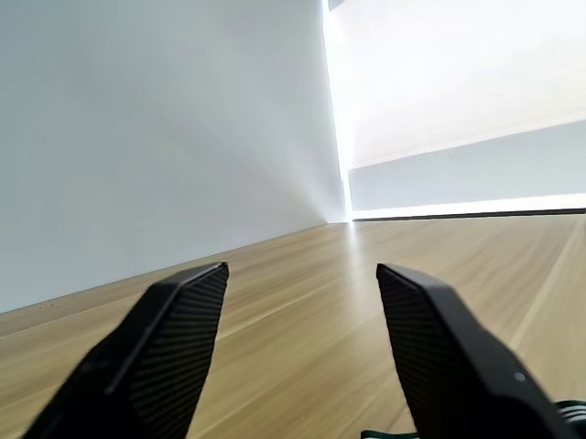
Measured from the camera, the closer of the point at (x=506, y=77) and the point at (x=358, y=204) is the point at (x=506, y=77).
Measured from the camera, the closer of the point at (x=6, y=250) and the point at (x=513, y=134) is the point at (x=6, y=250).
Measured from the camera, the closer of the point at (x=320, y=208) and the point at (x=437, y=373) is the point at (x=437, y=373).
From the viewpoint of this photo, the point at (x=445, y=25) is 75 cm away.
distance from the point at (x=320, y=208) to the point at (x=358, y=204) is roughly 16 cm
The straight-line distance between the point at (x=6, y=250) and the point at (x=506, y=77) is 116 cm.
